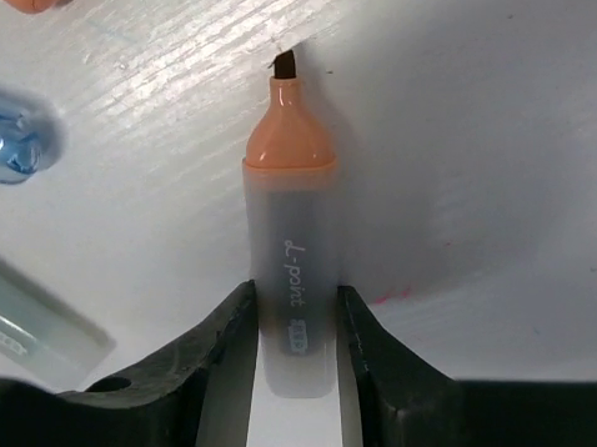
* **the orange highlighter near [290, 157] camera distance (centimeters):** 11.4
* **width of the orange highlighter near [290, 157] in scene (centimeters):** 2.3
